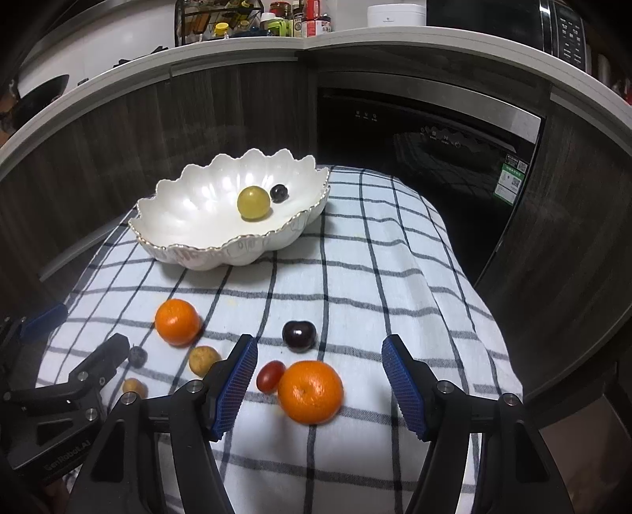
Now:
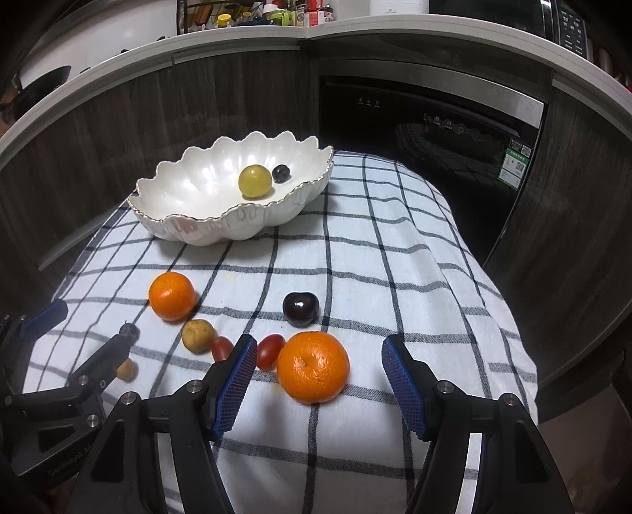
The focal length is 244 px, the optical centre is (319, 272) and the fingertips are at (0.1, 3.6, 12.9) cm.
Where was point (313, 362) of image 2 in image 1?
[310, 390]
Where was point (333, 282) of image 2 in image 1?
[330, 308]
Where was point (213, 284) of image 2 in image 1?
[216, 308]
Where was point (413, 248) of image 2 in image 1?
[407, 272]
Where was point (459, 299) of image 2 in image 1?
[449, 324]
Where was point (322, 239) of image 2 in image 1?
[319, 263]
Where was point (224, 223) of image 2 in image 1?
[224, 252]
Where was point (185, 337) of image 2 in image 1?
[192, 363]
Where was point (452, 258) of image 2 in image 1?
[445, 281]
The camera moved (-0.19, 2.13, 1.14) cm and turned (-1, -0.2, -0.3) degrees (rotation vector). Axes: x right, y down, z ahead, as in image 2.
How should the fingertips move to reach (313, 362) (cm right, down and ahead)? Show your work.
Match in image 1: (310, 390)
Lens distortion: too large to triangulate
Depth by eye ~ 13.6 cm
Right of the camera ~ -0.3 cm
Down from the camera ~ 5.3 cm
Offset = (right, down, depth) - fingertips = (-0.3, 5.3, 13.6) - (0.1, 3.6, 12.9) = (-0.4, 1.7, 0.7) cm
Would closing now pinch that exact spot? maybe
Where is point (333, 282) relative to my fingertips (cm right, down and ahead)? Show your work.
Match in image 1: (330, 308)
Lens distortion: small
Without the rotation = (330, 308) rotated by (1, 0.2, 0.3) degrees = (331, 304)
Shift in y = 304 - 282 = 22 px
Pixels from centre = 304 - 272 = 32 px
Depth = (focal length * move down - pixels from centre * move ahead) / shift = (244 * 2.13 - 32 * 1.14) / 22 = (519.72 - 36.48) / 22 = 483.24 / 22 = 22.0 cm
Right of the camera = (x - centre x) * depth / focal length = (333 - 319) * 22.0 / 244 = 1.3 cm
Down from the camera = (y - centre y) * depth / focal length = (282 - 272) * 22.0 / 244 = 0.9 cm
Offset = (right, down, depth) - fingertips = (1.3, 0.9, 22.0) - (0.1, 3.6, 12.9) = (1.2, -2.7, 9.1) cm
Would closing now pinch that exact spot? no
